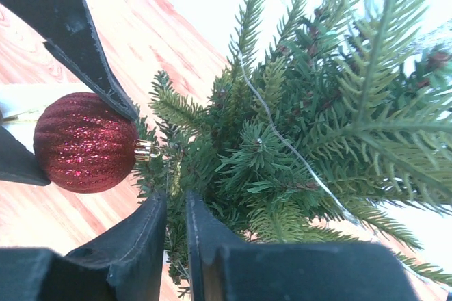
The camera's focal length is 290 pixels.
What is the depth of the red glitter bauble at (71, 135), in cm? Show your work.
Real size: about 5.4 cm
Opposite edges: (42, 113), (125, 177)
Size in the image = sqrt((125 - 42)^2 + (177 - 113)^2) = 105 px
Depth = focal length * real size / size in the image = 290 * 5.4 / 105 = 14.9 cm
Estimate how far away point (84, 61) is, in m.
0.109
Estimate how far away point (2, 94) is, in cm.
45.0
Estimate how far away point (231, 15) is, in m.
0.586
